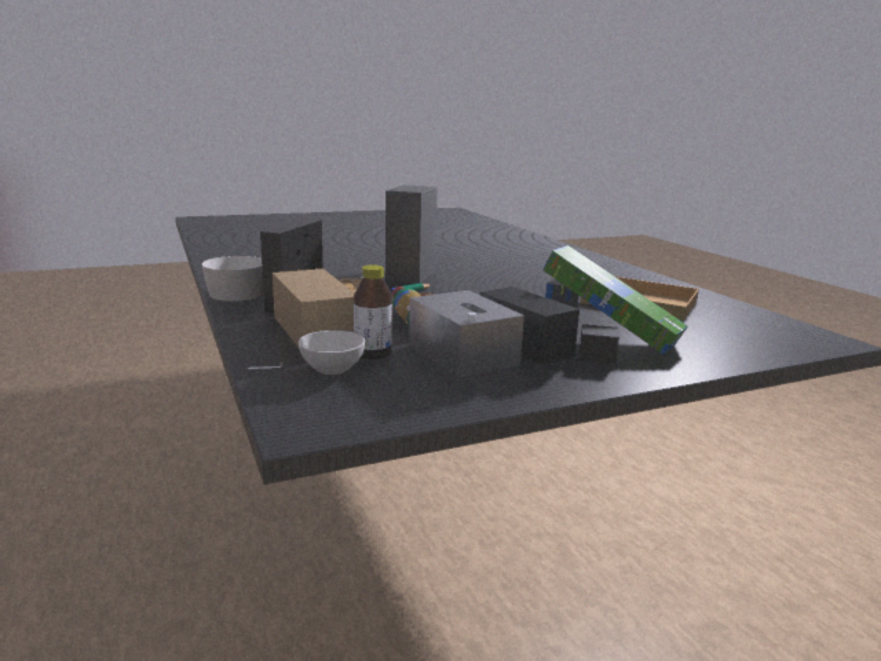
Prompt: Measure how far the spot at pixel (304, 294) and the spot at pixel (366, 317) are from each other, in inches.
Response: 4.6

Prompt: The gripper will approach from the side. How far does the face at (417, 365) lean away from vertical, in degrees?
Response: 90

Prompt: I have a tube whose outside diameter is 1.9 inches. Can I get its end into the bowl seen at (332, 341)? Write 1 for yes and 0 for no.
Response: 1

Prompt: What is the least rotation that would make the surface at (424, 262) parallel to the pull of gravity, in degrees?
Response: 0

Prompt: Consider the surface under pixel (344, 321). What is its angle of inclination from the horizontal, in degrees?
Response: 90

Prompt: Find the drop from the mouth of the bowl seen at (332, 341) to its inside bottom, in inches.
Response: 1.4

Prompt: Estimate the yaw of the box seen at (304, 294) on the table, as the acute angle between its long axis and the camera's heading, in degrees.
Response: 27

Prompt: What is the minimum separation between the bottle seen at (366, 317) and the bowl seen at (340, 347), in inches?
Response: 0.5

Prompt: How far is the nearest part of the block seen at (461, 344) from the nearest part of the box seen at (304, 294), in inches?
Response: 3.0

